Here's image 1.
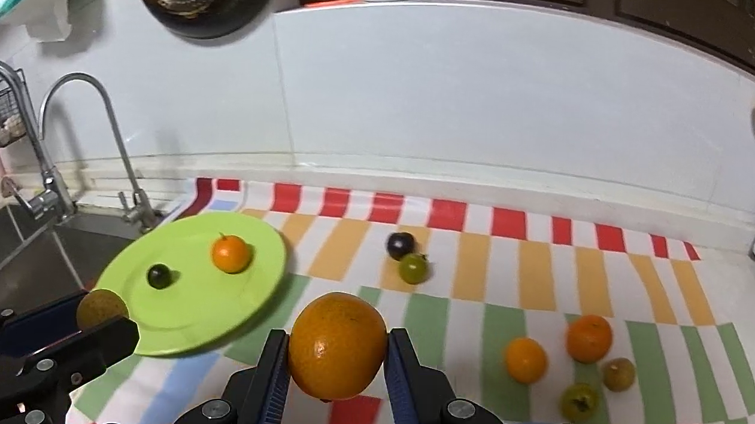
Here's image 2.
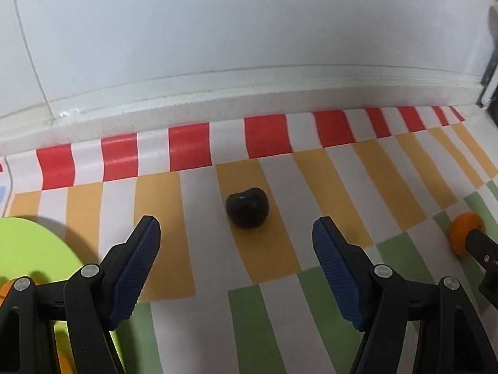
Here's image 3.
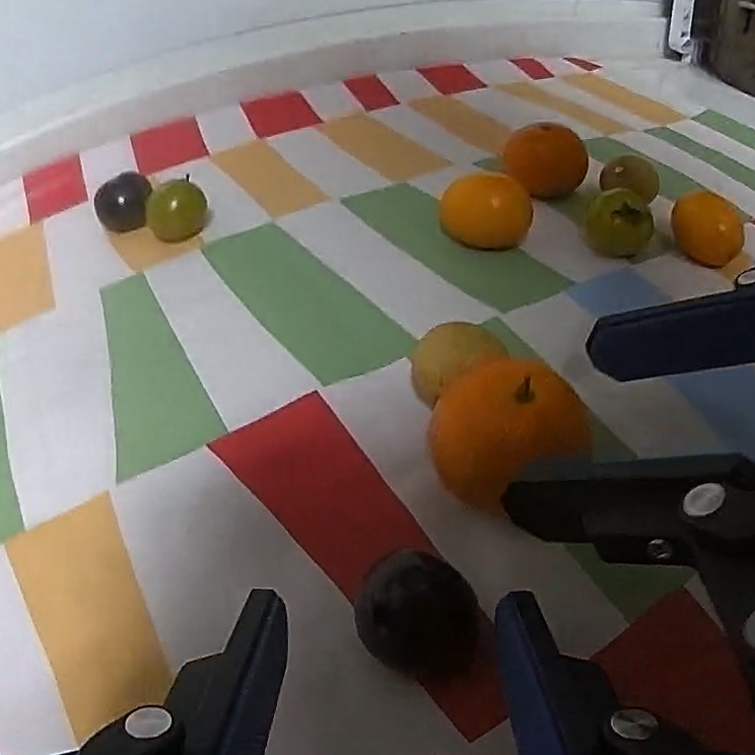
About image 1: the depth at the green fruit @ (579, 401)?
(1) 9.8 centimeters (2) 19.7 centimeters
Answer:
(2) 19.7 centimeters
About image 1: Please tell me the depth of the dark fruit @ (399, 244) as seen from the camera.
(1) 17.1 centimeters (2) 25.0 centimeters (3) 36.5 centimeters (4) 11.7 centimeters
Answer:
(3) 36.5 centimeters
